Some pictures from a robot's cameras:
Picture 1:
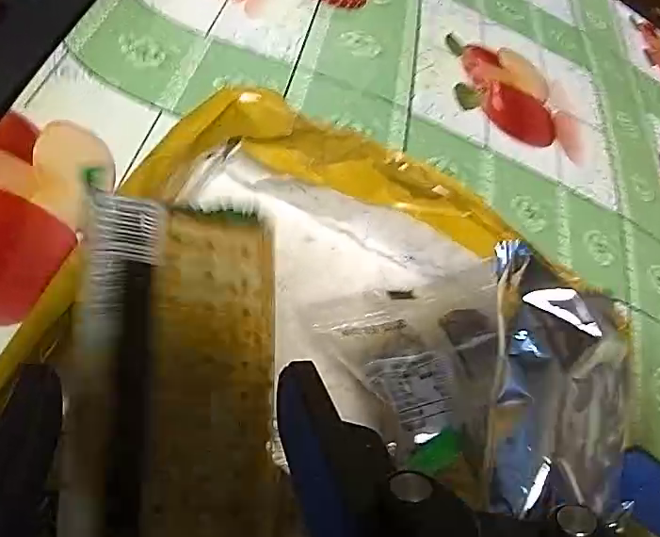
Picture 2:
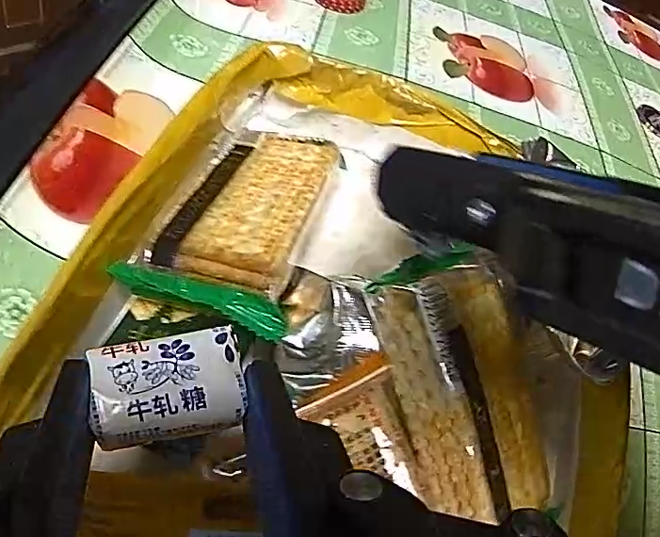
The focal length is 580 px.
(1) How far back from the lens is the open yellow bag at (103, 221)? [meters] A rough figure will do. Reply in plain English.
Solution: It's 0.17 m away.
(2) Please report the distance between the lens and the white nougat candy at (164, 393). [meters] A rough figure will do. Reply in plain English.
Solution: Estimated at 0.11 m.
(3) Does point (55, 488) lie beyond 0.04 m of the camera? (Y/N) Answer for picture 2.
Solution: Y
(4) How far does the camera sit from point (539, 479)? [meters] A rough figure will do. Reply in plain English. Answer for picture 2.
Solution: It's roughly 0.18 m from the lens.
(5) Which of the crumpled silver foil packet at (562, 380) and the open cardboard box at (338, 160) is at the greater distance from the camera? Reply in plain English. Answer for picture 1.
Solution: My answer is the open cardboard box.
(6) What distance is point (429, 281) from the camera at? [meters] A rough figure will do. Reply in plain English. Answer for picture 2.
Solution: 0.17 m from the camera.
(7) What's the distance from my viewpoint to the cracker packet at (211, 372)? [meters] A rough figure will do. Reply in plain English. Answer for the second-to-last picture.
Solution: About 0.11 m.
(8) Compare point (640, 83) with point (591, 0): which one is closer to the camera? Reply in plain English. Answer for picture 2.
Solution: That would be point (640, 83).
